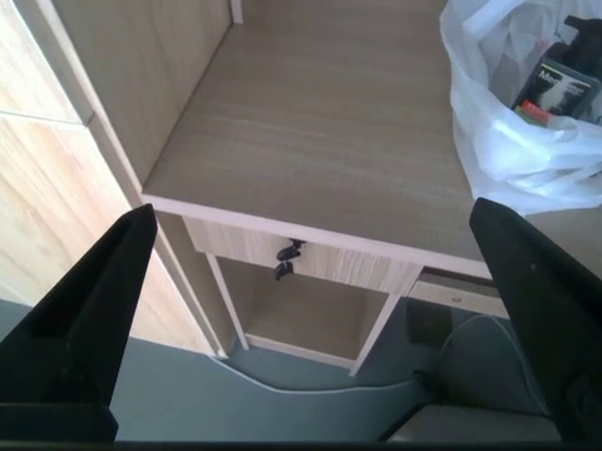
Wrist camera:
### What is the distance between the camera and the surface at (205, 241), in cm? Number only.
48.9

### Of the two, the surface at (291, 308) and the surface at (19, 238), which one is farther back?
surface at (291, 308)

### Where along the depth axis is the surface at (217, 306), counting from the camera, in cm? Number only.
75.0

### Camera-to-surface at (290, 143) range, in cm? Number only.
45.1

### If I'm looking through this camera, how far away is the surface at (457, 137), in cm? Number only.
43.4

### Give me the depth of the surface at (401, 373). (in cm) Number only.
93.8

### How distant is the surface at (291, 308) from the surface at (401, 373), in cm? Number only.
29.2

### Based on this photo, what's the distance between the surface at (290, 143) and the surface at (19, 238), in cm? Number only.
41.2

